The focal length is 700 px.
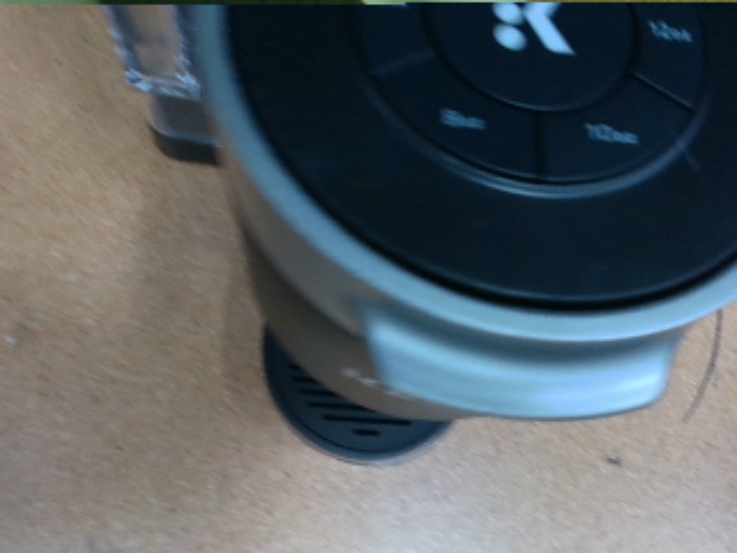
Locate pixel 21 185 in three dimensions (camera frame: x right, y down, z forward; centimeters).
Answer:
(-21.3, -5.4, 42.4)

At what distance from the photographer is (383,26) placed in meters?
0.123

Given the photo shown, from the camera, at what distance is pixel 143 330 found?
407 millimetres

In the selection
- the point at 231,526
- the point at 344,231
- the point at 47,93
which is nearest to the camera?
the point at 344,231

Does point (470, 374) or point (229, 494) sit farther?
point (229, 494)

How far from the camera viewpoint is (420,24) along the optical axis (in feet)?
0.408

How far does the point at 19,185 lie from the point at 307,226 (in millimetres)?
373

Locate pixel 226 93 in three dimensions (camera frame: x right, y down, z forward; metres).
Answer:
(-0.025, -0.030, 0.118)

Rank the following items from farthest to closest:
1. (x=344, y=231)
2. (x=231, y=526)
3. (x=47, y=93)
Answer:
(x=47, y=93) > (x=231, y=526) > (x=344, y=231)

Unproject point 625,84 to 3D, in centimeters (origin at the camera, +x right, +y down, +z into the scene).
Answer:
(4.4, -3.4, 12.6)

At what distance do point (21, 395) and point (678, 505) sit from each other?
0.377m

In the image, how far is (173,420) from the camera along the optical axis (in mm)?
394

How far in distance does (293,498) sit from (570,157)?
0.315m

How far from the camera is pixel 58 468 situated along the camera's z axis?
0.380m

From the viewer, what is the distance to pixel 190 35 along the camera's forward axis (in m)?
0.259

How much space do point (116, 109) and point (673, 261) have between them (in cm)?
40.3

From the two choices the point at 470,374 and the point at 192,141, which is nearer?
the point at 470,374

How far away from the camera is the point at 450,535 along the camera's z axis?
394mm

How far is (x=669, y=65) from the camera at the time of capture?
5.06 inches

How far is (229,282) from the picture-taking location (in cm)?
42.2

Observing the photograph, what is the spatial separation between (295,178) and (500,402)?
5.2cm

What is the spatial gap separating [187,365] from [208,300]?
0.039 meters

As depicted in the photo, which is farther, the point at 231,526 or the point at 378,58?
the point at 231,526
